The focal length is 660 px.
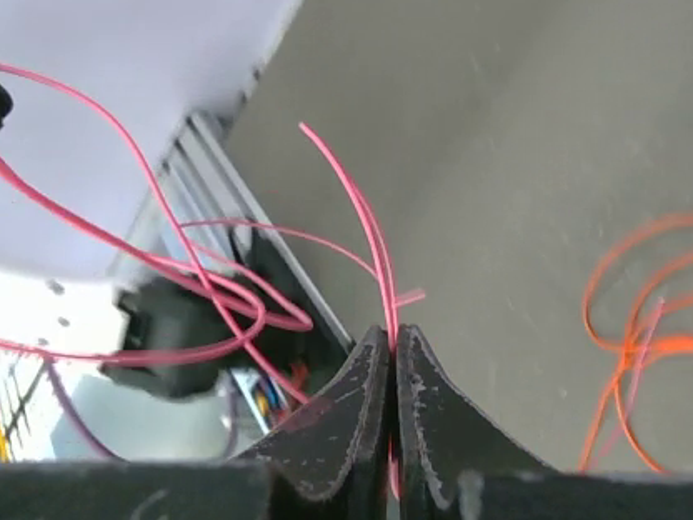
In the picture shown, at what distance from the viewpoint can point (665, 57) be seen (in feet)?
1.173

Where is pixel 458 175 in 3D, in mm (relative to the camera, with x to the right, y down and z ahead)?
(80, -60, 457)

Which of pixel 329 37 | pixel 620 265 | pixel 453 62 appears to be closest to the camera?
pixel 620 265

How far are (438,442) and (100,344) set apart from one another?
1.317ft

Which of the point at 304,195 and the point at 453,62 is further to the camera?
the point at 304,195

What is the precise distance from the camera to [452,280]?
45.0cm

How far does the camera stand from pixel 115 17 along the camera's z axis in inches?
24.97

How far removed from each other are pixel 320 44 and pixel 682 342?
0.406 metres

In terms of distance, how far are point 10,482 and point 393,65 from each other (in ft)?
1.690

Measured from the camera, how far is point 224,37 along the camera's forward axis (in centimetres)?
69.7

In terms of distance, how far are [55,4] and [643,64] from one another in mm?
508

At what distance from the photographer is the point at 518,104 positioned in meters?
0.428

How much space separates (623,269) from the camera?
36.1cm

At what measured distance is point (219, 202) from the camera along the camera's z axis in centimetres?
67.3

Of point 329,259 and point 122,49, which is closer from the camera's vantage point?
point 329,259

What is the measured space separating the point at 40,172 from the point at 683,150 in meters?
0.618

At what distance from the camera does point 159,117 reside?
0.726 metres

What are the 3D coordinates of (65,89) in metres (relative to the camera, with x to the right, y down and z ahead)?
(-0.271, -0.166, 0.656)

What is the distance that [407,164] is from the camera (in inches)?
19.50

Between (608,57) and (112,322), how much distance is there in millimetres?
358

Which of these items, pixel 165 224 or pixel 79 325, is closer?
pixel 79 325

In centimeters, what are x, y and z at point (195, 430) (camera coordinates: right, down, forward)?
(-14.4, 16.5, 65.1)

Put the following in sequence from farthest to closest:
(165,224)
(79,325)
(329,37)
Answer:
(165,224) → (329,37) → (79,325)
